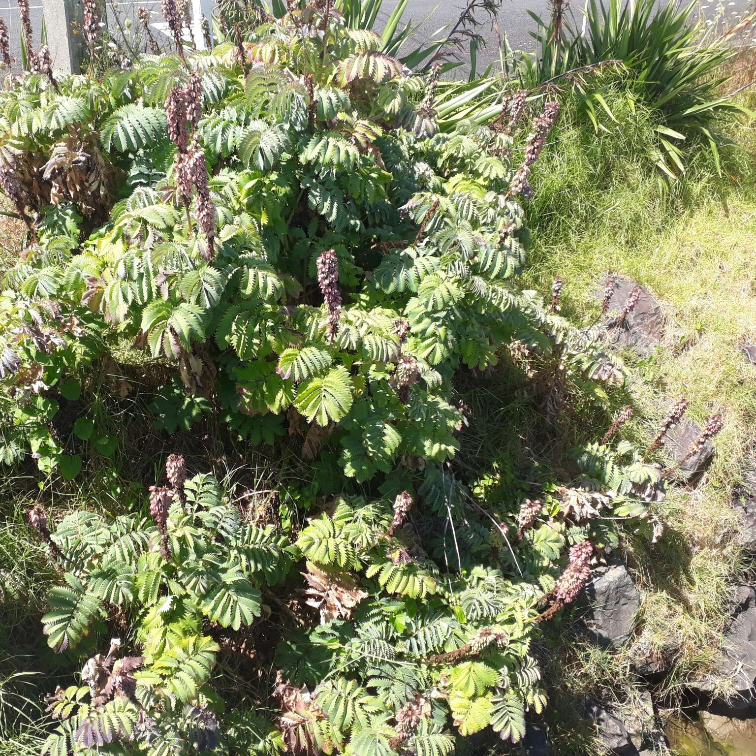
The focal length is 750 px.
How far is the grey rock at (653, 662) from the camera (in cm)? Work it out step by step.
Edge pixels: (631, 662), (673, 660)
Real span ≈ 21.4 cm
Span in the image = √((673 − 631)² + (662 − 660)²) = 42 px
Distance = focal length × real span / span in the image = 750 × 21.4 / 42 = 382.1 cm
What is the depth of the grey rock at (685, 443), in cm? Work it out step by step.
Edge pixels: (673, 427), (703, 471)
Real span ≈ 30.1 cm
Span in the image = √((703 − 673)² + (471 − 427)²) = 53 px
Distance = focal length × real span / span in the image = 750 × 30.1 / 53 = 425.9 cm
